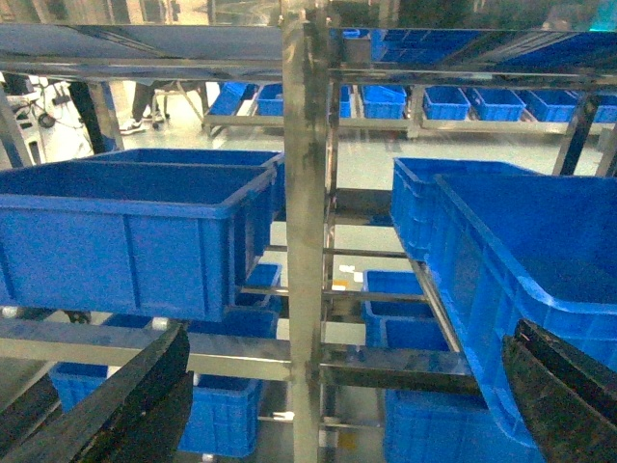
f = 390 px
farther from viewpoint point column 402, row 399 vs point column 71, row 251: Point column 402, row 399.
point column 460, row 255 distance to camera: 54.4 cm.
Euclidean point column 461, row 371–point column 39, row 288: 58.4 cm.
